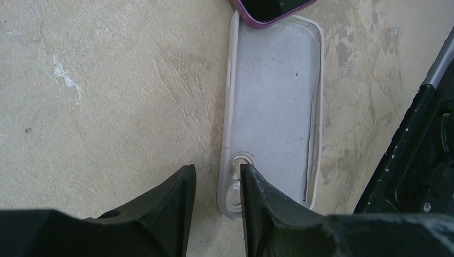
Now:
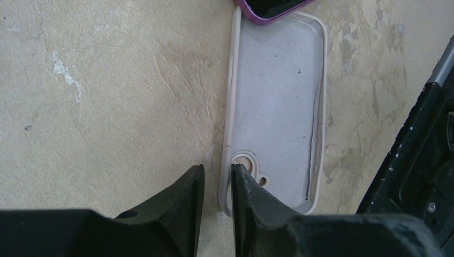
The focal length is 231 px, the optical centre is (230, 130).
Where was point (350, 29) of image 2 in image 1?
[347, 32]
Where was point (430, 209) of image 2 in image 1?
[425, 209]
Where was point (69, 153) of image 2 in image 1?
[69, 155]
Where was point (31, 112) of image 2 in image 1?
[31, 114]
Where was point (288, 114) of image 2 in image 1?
[285, 116]
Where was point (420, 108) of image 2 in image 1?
[415, 110]
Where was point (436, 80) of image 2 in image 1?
[430, 82]
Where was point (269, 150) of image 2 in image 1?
[266, 151]
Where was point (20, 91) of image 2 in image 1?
[21, 94]
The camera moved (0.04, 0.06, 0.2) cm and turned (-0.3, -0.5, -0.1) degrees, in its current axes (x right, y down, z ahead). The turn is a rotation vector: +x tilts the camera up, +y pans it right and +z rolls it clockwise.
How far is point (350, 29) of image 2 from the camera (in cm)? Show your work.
Same point in image 1: (347, 32)
Lens distortion: small
Corrected for the turn = (347, 32) rotated by (0.3, 0.5, 0.1) degrees = (350, 30)
Parallax in y = 30 - 29 = 1 px, too small to triangulate
Depth by eye ≈ 20.0 cm
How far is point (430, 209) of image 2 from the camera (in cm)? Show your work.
Same point in image 1: (425, 209)
Lens distortion: small
Corrected for the turn = (425, 209) rotated by (0.3, 0.5, 0.1) degrees = (428, 209)
Parallax in x = 428 - 430 = -2 px, too small to triangulate
Depth by eye ≈ 20.8 cm
